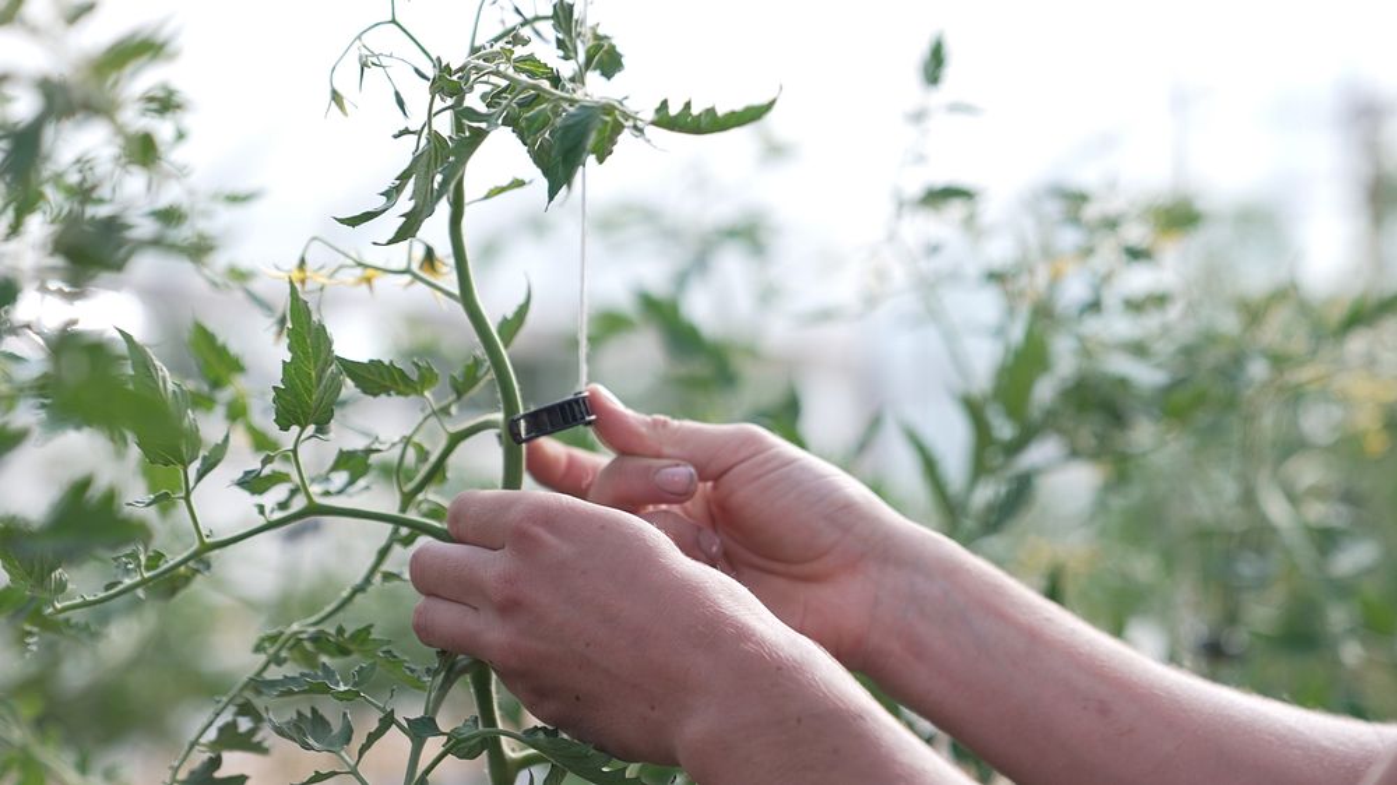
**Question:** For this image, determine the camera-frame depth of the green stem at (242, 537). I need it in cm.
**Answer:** 49.6 centimetres.

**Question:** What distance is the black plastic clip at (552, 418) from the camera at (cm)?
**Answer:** 52.8 centimetres.

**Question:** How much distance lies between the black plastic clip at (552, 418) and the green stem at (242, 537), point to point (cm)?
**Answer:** 9.4 centimetres.

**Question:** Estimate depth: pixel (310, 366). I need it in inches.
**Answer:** 18.9 inches.

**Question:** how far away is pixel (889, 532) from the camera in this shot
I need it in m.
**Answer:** 0.647 metres.

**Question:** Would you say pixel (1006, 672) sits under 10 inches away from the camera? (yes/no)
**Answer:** No.

